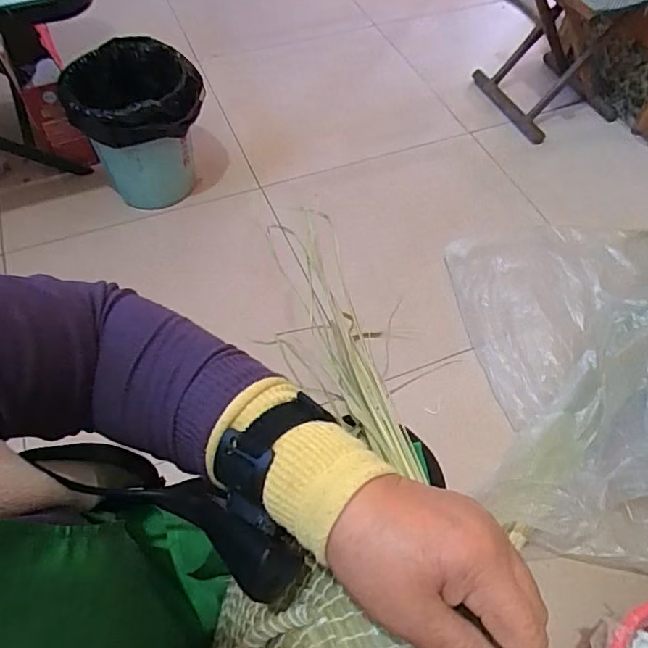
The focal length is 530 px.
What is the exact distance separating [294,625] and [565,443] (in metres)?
0.699

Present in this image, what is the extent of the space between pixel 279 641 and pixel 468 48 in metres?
1.806

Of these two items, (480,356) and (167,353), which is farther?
(480,356)

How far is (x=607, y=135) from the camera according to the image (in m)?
1.480

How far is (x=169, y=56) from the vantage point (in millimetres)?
1162

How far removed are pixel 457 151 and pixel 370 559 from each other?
4.620 ft

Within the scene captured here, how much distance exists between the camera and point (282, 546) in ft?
0.959

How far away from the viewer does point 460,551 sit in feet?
0.763

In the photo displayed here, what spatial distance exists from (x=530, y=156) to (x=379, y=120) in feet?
1.424

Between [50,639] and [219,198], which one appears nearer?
[50,639]

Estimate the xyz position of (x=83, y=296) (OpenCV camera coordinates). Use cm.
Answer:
(-15.6, -1.8, 34.7)

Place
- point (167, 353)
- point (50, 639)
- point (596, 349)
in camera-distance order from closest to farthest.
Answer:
point (50, 639)
point (167, 353)
point (596, 349)

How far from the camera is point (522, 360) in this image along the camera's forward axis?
1023 millimetres

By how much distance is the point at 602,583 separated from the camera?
84.4 cm

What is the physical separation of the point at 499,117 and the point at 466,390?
888 mm

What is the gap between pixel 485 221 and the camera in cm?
126.7

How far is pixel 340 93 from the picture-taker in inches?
63.82

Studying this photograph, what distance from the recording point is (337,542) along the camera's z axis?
24.8 centimetres

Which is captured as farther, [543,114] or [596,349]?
[543,114]

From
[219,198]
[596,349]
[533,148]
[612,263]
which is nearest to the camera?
[596,349]

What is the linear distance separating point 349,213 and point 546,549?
0.815 m

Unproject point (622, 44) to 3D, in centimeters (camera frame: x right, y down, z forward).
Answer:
(78.9, -73.7, 141.1)

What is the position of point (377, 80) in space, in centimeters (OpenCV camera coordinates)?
(16.4, -74.8, 164.5)
